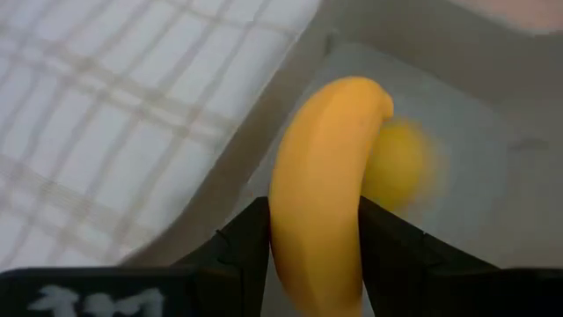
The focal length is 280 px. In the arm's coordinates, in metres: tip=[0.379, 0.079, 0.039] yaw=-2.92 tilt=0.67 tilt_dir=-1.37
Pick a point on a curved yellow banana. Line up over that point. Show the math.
Curved yellow banana: at (327, 176)
Spot straight below the gripper: (310, 207)
Offset right in the image ≈ 0.004 m
Offset up in the image ≈ 0.007 m
Image right, in the arm's axes = (cos(yaw), sin(yaw)) = (cos(-2.92), sin(-2.92)) = (-0.976, -0.220)
Image up, in the arm's axes = (-sin(yaw), cos(yaw)) = (0.220, -0.976)
Move = offset right · image right + offset up · image up = 0.004 · (-0.976, -0.220) + 0.007 · (0.220, -0.976) = (-0.002, -0.008) m
Goal = tip + move = (0.379, 0.079) + (-0.002, -0.008) = (0.377, 0.071) m
Length of the move = √((-0.002)² + (-0.008)²) = 0.008 m
Lined up already (within 0.02 m)? 0.008 < 0.02, so yes
